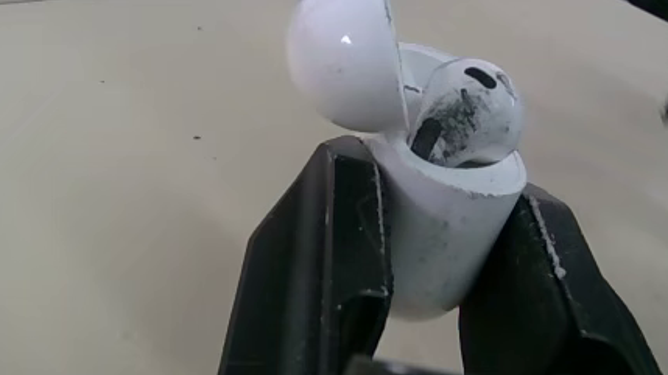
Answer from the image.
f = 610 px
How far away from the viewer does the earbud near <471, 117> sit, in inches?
About 2.9 inches.
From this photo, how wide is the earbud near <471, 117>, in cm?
Probably around 1.3 centimetres.
